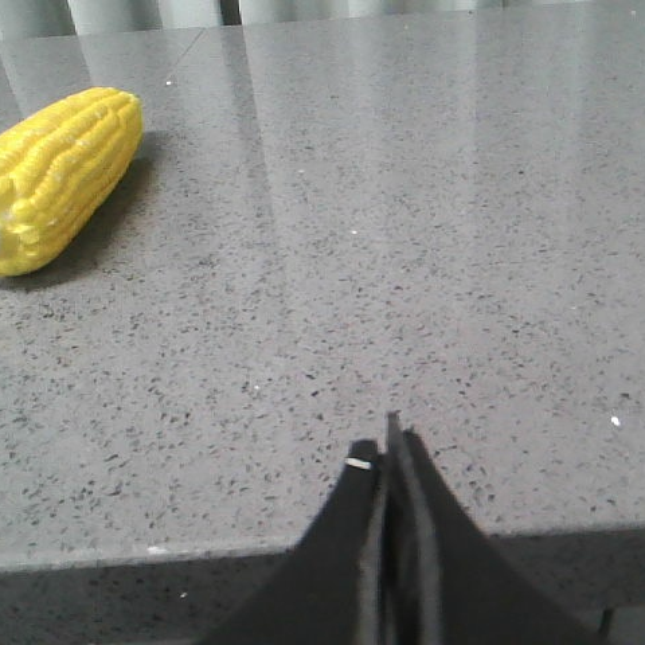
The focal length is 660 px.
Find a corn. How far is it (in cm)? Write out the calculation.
Position in the image: (27, 191)
Endpoints: (11, 129), (81, 226)
Size in pixels = √((81 − 11)² + (226 − 129)²) = 120 px
True size ≈ 5.0 cm
Depth = focal length × true size / size in pixels = 660 × 5.0 / 120 = 27.5 cm
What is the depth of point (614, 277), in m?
0.260
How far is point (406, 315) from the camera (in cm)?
24.6
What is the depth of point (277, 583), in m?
0.072
